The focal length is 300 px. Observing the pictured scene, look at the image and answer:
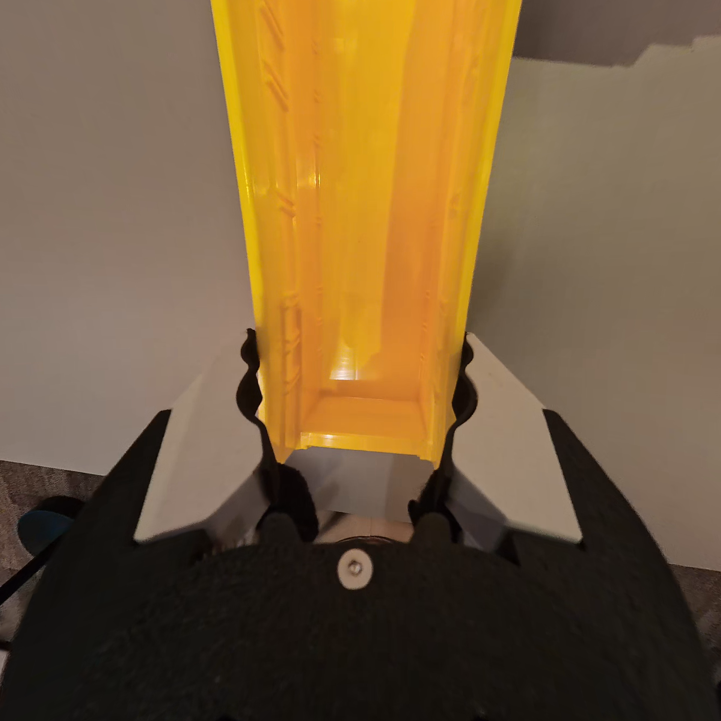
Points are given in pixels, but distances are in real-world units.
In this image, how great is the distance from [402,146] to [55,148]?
33.3cm

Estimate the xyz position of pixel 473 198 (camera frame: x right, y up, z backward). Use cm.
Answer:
(4.3, 6.1, -11.4)

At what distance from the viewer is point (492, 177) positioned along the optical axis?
26.3cm

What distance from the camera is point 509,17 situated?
0.095m

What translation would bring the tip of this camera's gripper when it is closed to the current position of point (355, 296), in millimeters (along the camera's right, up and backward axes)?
(-3, 29, -56)

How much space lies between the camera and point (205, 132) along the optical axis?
26.8 centimetres

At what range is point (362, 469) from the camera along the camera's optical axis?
37.7 cm

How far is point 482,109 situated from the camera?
0.348 ft

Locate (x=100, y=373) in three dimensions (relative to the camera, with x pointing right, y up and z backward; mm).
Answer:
(-309, -16, -359)

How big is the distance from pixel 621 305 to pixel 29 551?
2.196 m

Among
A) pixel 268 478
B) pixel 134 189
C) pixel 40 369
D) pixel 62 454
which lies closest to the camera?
pixel 268 478

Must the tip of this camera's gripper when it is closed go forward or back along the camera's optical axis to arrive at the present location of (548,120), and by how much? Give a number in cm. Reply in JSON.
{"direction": "forward", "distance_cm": 9.4}

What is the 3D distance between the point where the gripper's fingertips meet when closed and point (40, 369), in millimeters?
438

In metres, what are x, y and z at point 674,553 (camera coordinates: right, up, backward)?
(0.393, -0.242, -0.379)

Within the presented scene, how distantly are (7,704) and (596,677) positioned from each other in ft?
0.254

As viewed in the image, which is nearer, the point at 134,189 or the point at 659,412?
the point at 134,189

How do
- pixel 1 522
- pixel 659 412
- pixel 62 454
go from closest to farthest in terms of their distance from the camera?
1. pixel 659 412
2. pixel 62 454
3. pixel 1 522

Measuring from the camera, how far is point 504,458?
0.239ft

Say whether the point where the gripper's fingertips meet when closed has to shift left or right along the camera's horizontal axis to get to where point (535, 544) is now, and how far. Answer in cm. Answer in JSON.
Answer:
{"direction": "right", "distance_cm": 3.4}

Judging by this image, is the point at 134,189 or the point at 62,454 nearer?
the point at 134,189

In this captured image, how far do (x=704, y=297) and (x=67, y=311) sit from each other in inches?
25.39

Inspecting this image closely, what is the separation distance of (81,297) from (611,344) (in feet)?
1.826

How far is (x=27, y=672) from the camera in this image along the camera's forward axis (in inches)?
1.67

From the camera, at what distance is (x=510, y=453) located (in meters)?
0.074

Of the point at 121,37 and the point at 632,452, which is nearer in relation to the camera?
the point at 121,37

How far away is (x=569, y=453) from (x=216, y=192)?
333 mm

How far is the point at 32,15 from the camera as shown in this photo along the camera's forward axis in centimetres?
24.9
